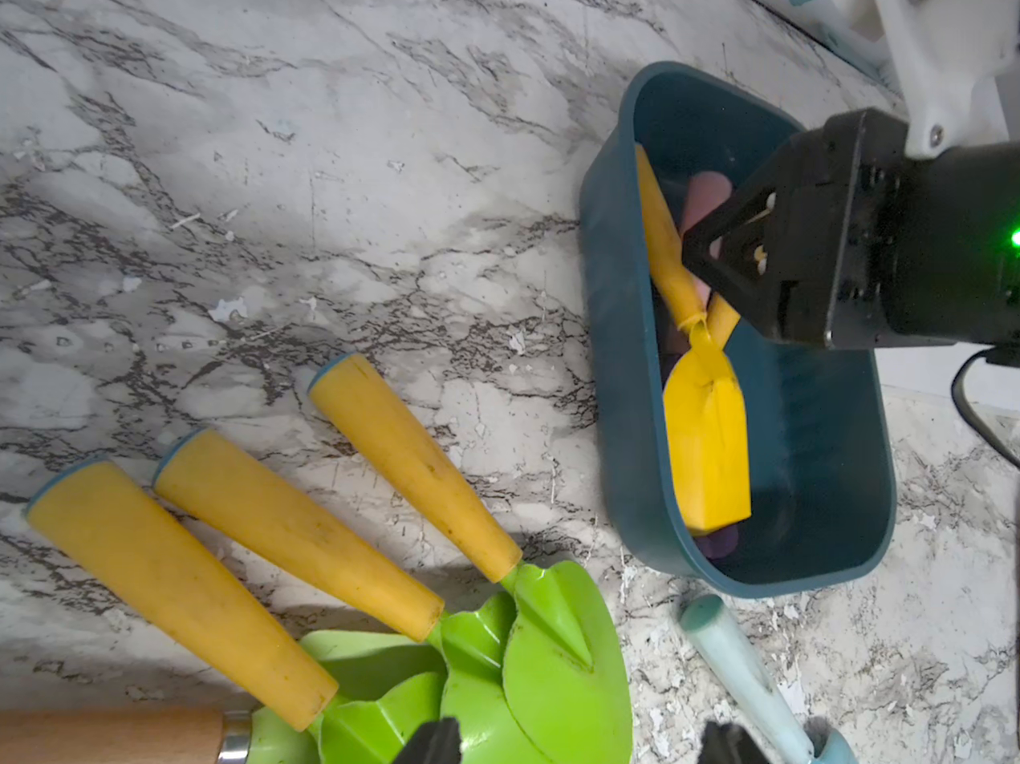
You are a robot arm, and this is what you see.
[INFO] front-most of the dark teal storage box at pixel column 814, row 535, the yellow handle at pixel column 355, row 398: The yellow handle.
